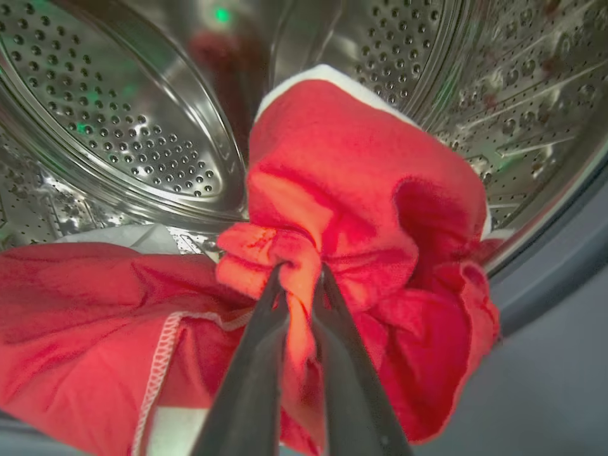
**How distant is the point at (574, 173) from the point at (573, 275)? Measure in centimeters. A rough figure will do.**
Roughly 4 centimeters.

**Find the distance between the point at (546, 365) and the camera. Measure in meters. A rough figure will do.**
Roughly 0.12 meters.

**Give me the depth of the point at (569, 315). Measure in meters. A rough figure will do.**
Roughly 0.12 meters.

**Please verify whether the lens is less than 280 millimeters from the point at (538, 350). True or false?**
True.

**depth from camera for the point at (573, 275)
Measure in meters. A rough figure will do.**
Roughly 0.12 meters.

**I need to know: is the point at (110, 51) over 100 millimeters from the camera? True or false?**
True.

